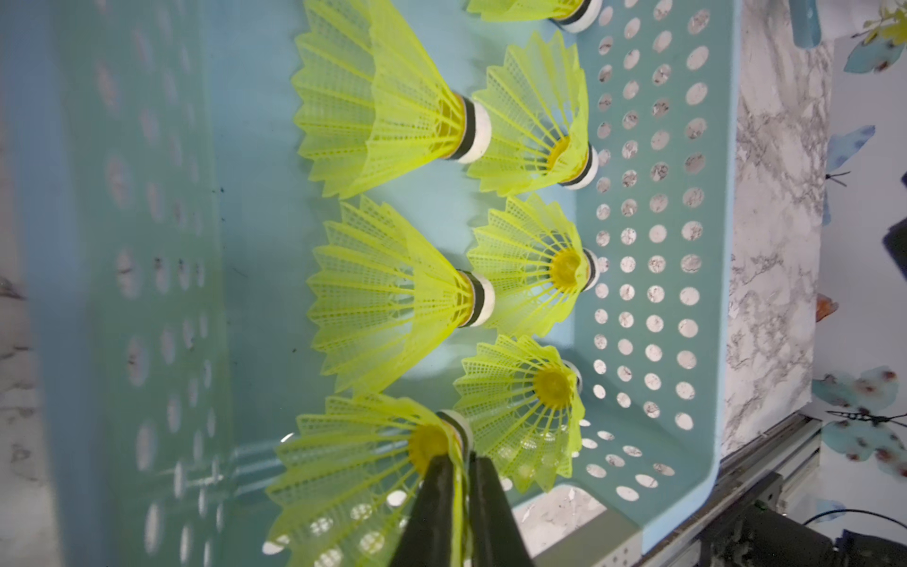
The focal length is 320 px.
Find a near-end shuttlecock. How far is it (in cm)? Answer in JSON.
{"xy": [536, 264], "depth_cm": 16.6}
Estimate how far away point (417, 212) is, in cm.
14.9
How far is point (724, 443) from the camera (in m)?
0.35
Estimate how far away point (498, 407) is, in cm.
16.4
